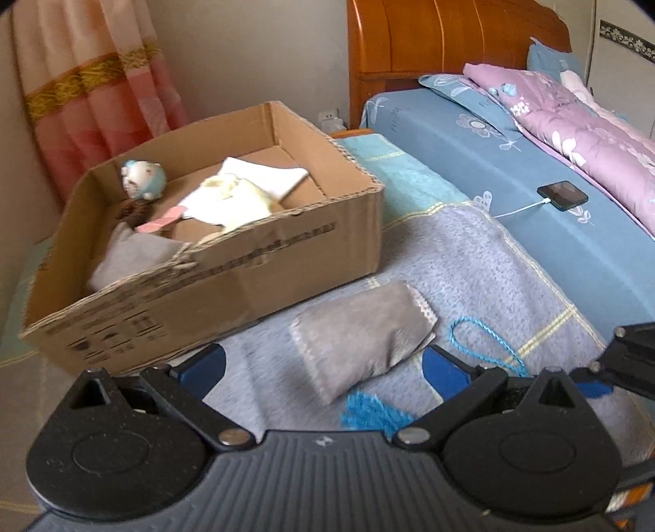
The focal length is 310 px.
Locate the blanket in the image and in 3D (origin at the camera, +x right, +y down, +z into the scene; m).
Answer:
[471, 254], at (0.124, -0.018, 0.235)

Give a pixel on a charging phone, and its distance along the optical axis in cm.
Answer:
[563, 195], 48.2 cm

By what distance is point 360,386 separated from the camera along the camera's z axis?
173 millimetres

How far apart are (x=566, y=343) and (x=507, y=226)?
0.480 metres

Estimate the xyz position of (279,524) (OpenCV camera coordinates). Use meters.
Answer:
(-0.007, 0.040, 0.036)

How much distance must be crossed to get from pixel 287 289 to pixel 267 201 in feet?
0.210

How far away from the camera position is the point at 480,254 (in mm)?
234

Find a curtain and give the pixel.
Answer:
(94, 78)

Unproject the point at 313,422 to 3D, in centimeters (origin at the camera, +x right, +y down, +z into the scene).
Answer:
(-0.6, 8.5, 16.2)

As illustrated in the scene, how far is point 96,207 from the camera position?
0.279 m

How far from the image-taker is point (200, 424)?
0.065m

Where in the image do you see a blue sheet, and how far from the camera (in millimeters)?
[532,172], 551 millimeters

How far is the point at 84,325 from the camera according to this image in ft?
0.446

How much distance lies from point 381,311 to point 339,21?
111.6cm

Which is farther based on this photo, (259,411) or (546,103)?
(546,103)

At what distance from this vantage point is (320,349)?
0.182 m

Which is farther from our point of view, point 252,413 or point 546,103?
point 546,103

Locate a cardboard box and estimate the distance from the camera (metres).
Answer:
(246, 262), 0.164 metres

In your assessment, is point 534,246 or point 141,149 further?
point 534,246

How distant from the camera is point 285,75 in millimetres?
902

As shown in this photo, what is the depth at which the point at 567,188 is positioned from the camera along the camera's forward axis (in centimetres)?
50.5

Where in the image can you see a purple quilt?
[573,115]

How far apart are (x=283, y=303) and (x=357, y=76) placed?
96.6 centimetres
